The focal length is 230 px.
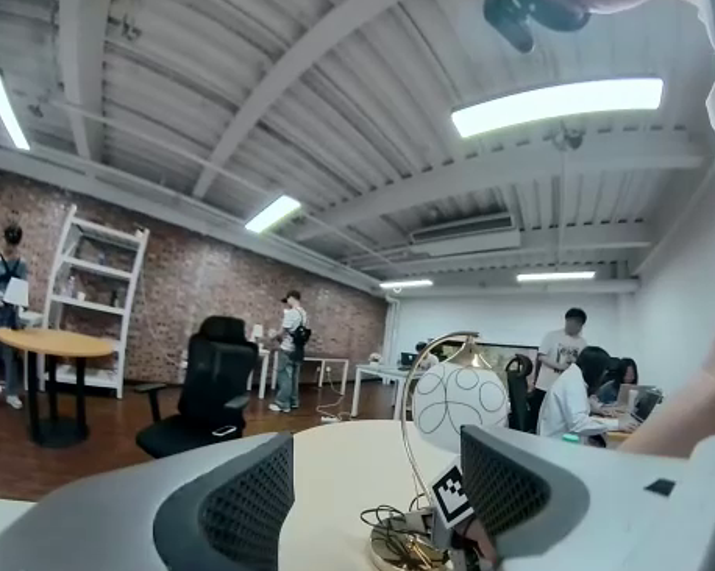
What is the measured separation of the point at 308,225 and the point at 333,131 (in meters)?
1.836

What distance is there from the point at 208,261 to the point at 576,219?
5.404 m

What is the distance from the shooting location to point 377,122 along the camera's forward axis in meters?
1.908

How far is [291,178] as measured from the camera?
2876mm

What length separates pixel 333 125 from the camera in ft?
6.598

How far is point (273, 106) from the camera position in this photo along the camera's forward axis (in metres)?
1.819

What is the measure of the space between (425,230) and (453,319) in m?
2.773

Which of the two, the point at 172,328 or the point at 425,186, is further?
the point at 172,328

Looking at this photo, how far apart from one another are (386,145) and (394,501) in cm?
260.5

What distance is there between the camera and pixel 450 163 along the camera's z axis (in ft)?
7.319

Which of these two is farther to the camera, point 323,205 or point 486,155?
point 323,205

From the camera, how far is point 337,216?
332.0 centimetres

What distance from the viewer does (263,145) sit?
231.6cm

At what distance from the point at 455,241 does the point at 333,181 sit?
180.3 cm

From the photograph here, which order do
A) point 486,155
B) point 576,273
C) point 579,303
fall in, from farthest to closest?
point 579,303 → point 576,273 → point 486,155

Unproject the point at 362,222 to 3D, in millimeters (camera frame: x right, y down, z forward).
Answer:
(80, -1027, 3786)

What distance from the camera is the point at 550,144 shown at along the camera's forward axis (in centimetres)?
154.9

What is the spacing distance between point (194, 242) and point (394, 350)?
4893 millimetres

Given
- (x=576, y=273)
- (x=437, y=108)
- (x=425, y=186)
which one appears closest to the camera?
(x=437, y=108)

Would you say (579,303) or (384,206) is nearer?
(384,206)

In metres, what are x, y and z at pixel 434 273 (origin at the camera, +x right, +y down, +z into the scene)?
(1.807, -0.296, 5.358)

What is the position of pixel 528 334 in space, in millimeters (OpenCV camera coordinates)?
(3550, 973, 4107)

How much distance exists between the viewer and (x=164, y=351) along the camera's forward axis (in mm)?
2820
